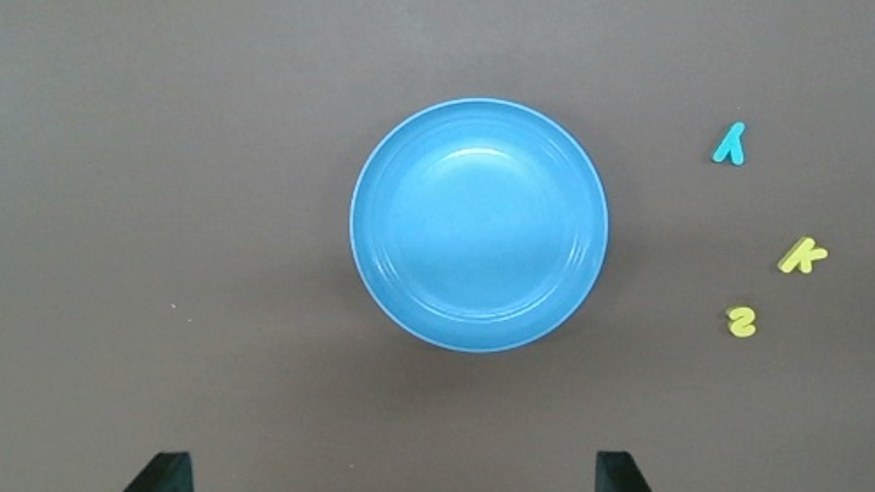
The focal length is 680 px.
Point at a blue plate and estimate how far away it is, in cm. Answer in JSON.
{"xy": [478, 202], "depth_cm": 53.9}
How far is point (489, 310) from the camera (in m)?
0.550
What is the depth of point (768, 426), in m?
0.558
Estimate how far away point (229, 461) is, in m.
0.585
